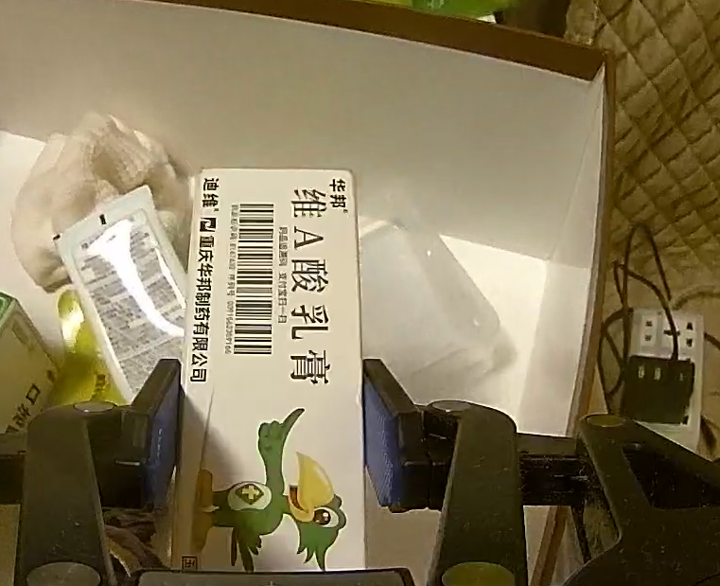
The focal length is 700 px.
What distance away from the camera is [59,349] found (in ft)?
0.935

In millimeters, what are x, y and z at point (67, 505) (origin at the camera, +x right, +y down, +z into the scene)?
(-30, 24, 69)

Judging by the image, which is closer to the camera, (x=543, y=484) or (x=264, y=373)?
(x=543, y=484)

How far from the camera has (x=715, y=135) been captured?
0.578 meters

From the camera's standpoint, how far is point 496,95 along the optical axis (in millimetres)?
249

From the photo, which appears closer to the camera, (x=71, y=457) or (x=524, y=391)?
(x=71, y=457)

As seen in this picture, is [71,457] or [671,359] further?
[671,359]

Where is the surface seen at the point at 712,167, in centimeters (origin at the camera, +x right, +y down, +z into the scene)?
(33.8, -10.8, 60.6)

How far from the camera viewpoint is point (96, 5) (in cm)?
27.6

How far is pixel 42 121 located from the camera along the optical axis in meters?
0.354

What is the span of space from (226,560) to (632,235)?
2.112ft

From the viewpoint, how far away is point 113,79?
0.312m

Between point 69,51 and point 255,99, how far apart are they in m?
0.100

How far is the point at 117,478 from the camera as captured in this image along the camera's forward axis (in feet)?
0.297

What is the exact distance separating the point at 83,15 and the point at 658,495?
0.297m

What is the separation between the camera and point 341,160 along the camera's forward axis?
30.6cm

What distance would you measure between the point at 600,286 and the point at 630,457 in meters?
0.109

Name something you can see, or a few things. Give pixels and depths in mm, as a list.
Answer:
- green bird [273,502]: 111 mm
